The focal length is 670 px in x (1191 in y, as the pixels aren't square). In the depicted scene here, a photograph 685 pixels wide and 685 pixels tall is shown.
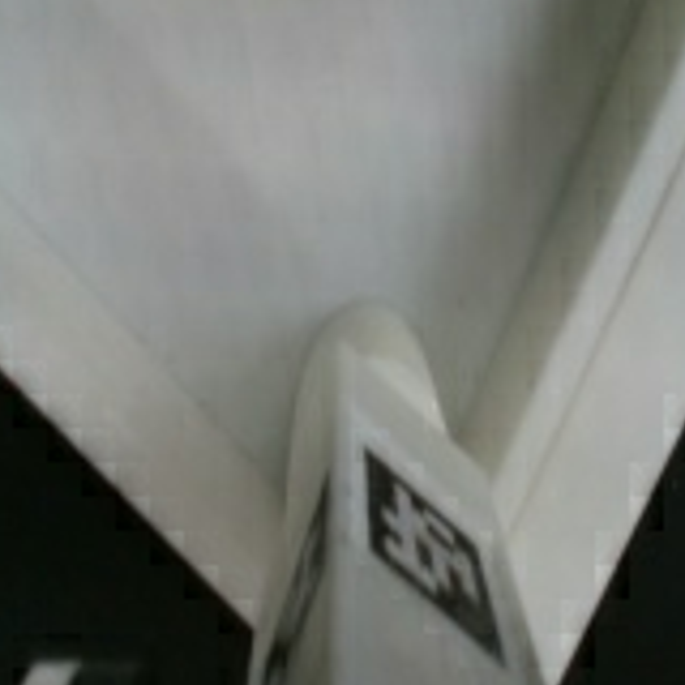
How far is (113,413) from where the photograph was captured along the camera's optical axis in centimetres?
13.4

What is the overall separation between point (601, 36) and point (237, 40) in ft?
0.26

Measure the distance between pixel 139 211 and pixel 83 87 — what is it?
1.8 centimetres

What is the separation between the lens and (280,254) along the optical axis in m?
0.15

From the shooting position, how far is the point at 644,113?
128mm

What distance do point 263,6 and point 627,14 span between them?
3.13 inches

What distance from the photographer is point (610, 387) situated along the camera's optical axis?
5.11 inches

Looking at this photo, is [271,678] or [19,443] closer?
[271,678]

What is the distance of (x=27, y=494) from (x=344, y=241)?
0.259 ft

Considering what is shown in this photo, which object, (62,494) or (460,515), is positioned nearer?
(460,515)

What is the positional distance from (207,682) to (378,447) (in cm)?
8.6

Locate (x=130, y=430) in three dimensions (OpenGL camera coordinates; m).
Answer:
(-0.041, -0.010, -0.135)

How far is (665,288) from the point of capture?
0.415 ft

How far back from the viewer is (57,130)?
0.485 ft

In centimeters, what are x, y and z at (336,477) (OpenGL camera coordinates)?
(-0.1, -1.0, -9.2)

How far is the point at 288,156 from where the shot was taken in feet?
0.49

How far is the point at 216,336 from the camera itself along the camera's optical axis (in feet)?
0.51

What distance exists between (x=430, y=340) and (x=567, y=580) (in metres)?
0.04

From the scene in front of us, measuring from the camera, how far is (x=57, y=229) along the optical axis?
0.15 m

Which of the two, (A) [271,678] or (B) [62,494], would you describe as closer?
(A) [271,678]

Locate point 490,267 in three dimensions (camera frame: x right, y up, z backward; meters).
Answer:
(0.034, 0.010, -0.155)
